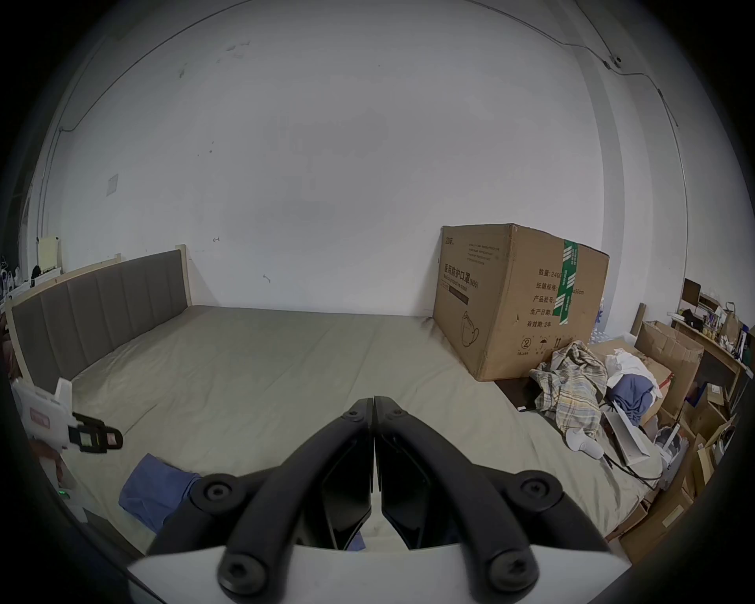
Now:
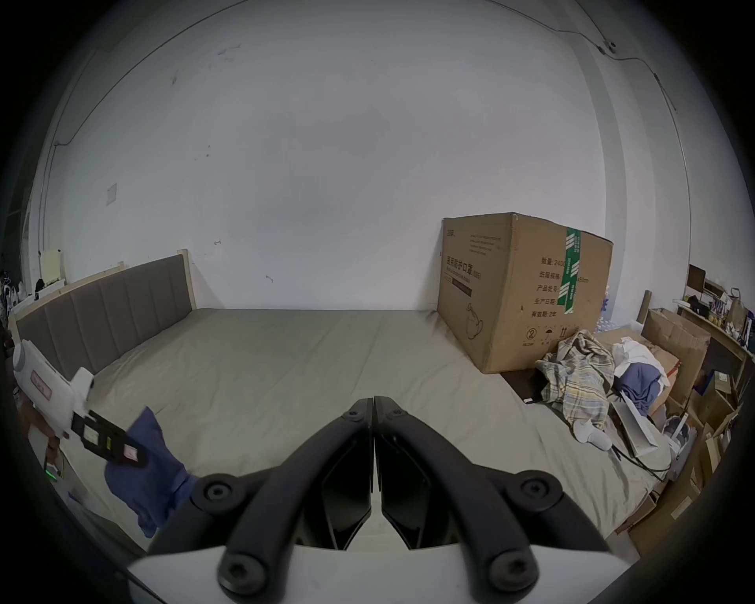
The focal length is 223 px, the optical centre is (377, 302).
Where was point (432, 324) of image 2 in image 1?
[428, 330]
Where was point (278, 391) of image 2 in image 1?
[274, 391]
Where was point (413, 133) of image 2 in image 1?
[417, 140]
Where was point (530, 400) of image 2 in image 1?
[523, 408]
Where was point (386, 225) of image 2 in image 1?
[385, 230]
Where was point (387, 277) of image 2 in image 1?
[384, 282]
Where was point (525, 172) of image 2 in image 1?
[525, 183]
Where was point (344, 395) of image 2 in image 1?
[339, 398]
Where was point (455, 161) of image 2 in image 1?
[457, 170]
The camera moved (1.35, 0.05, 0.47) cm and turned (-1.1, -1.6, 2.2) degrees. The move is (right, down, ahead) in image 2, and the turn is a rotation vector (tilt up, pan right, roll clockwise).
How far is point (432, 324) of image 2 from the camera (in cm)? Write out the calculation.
Match in image 1: (428, 330)
Lens distortion: small
With the camera's turn undone = (428, 330) rotated by (1.1, 1.6, -2.2) degrees = (435, 324)
Parallax in x = 435 − 432 = 3 px, too small to triangulate
Estimated depth ≈ 101.0 cm
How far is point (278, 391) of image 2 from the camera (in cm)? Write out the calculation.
Match in image 1: (274, 391)
Lens distortion: too large to triangulate
Estimated depth ≈ 54.0 cm
